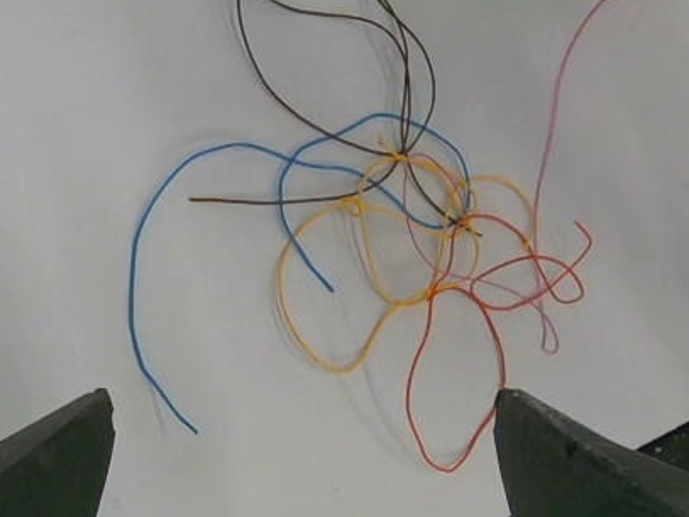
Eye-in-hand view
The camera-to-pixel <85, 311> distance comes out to 333 mm.
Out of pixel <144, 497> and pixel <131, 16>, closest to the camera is pixel <144, 497>.
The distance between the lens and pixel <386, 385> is 392 mm.
